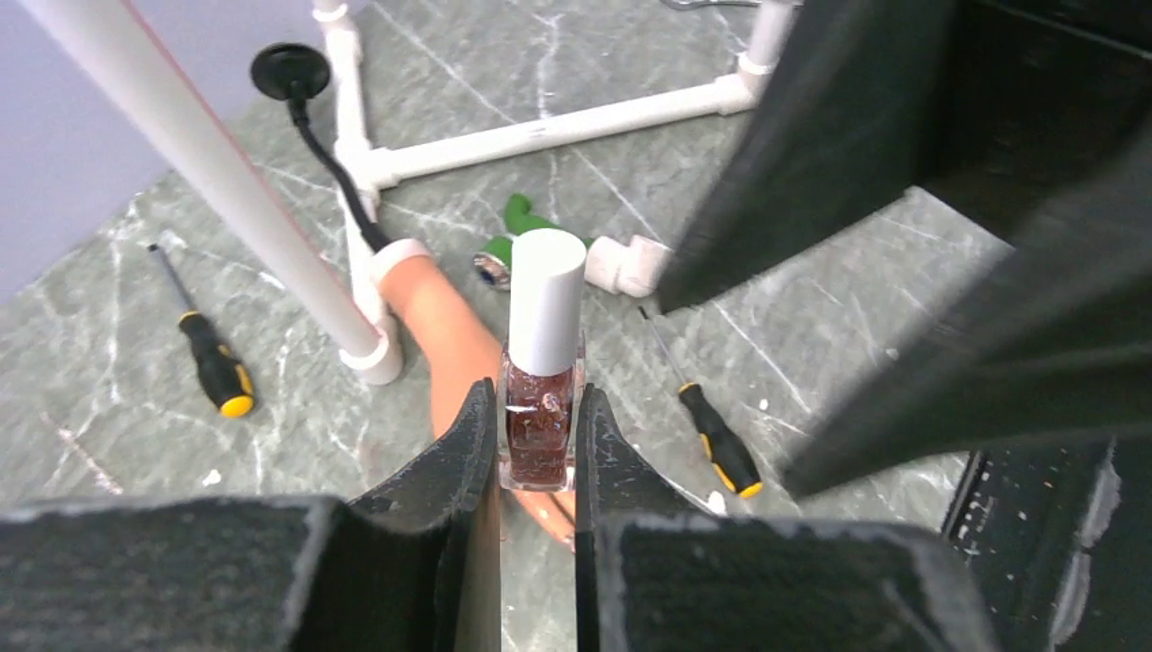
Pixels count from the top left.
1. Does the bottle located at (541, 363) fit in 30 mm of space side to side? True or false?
true
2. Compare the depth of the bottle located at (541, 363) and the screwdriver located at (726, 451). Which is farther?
the screwdriver
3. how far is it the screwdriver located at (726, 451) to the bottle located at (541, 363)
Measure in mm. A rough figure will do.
~287 mm
